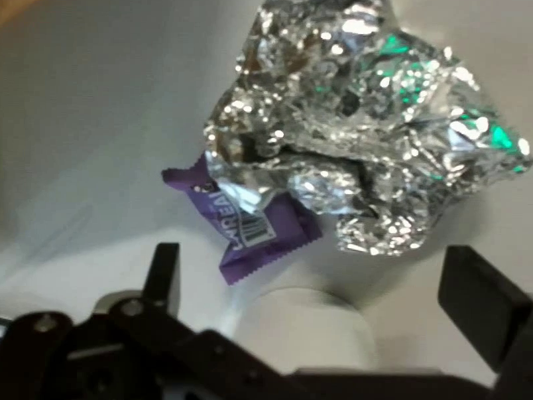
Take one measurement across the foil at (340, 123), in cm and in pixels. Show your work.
True size ~ 9.6 cm
Edge pixels: (246, 39), (441, 214)
Size in pixels = sqrt((441 - 246)**2 + (214 - 39)**2) = 262 px
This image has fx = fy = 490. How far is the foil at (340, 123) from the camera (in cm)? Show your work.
Distance = focal length * true size / size in pixels = 490 * 9.6 / 262 = 18.0 cm
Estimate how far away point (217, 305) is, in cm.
25.6
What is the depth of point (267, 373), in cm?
8.7
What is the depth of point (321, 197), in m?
0.178
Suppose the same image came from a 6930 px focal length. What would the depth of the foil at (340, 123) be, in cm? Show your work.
Distance = focal length * true size / size in pixels = 6930 * 9.6 / 262 = 253.9 cm
